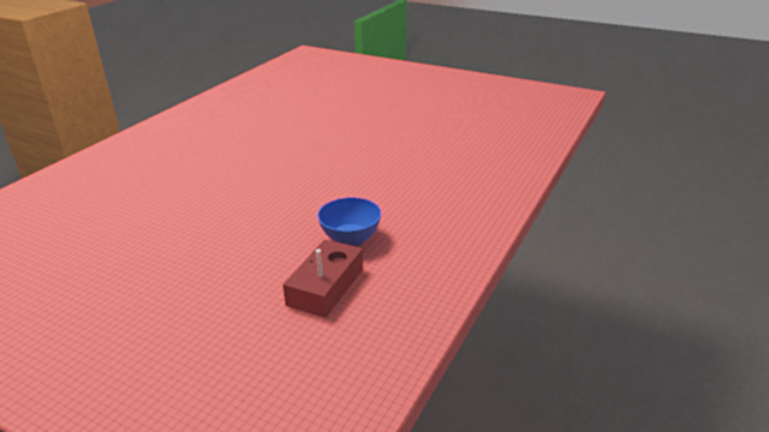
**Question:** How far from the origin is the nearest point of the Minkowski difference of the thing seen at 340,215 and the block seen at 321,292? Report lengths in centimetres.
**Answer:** 1.3

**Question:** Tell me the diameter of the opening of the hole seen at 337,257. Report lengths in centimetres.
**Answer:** 2.4

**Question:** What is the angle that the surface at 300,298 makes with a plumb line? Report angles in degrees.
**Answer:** 0

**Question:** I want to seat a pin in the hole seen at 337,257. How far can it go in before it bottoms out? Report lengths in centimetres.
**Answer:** 1.0

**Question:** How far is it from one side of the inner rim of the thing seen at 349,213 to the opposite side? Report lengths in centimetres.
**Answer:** 8.2

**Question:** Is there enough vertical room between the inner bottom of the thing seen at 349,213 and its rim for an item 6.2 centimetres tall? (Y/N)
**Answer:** N

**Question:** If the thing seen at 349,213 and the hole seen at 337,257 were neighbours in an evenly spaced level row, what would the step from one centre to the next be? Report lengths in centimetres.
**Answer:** 8.6

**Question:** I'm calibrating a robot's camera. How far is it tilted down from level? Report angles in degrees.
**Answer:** 32

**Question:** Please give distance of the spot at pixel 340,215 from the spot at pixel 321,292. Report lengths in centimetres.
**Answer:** 18.4

